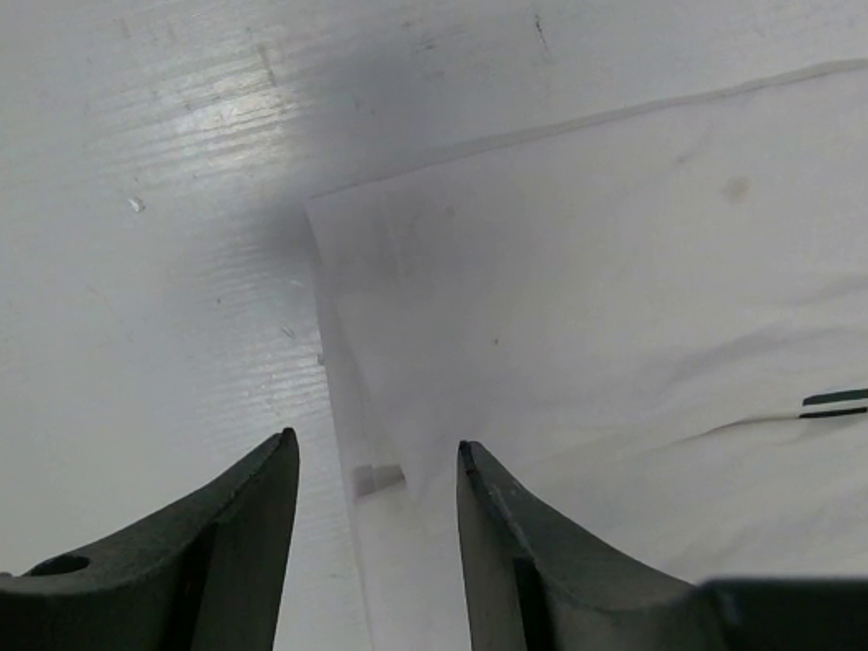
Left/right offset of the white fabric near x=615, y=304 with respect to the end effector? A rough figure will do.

right 8 cm

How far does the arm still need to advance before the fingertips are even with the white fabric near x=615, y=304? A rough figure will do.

9 cm

